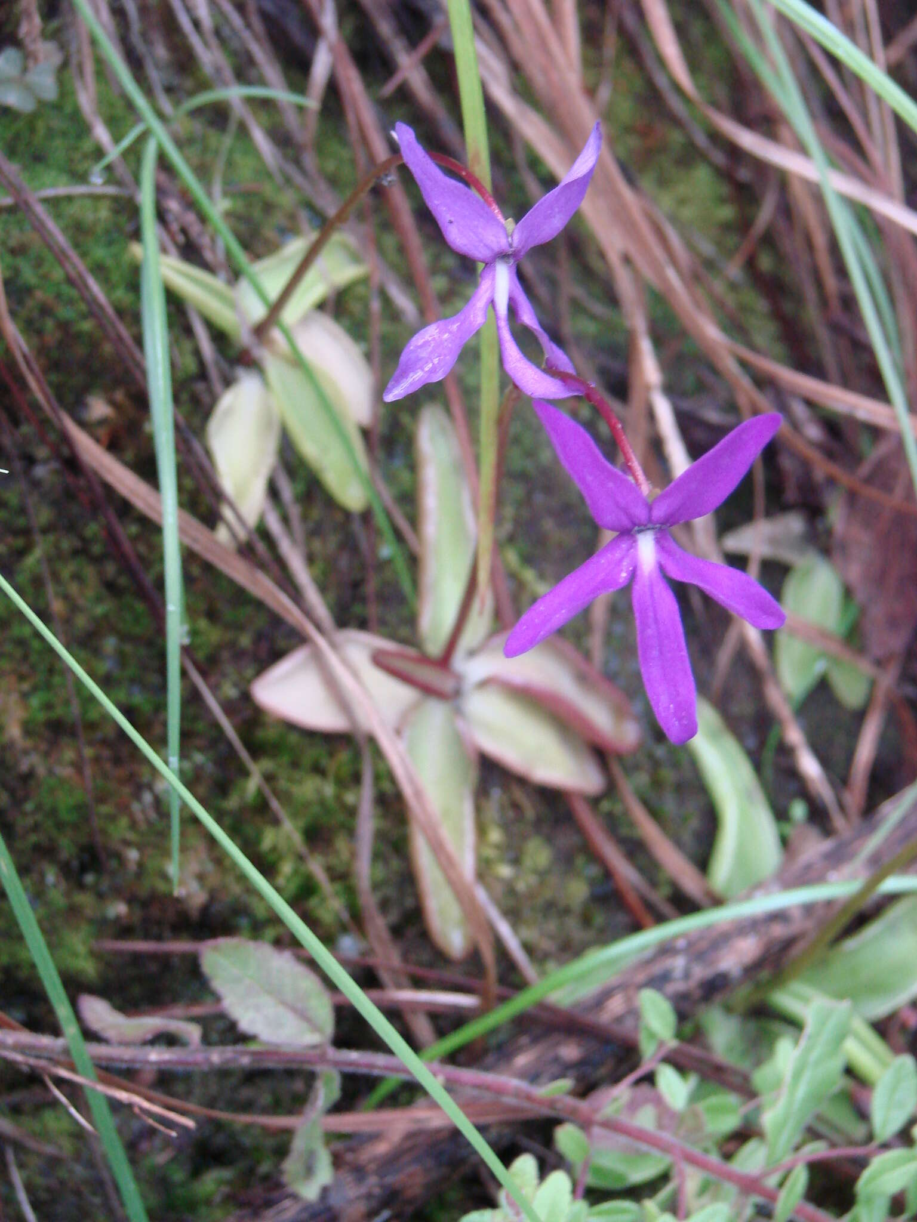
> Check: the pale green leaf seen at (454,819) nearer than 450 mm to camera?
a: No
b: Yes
b
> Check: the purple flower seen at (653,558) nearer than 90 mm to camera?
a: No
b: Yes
a
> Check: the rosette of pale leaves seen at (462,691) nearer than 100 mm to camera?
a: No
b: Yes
a
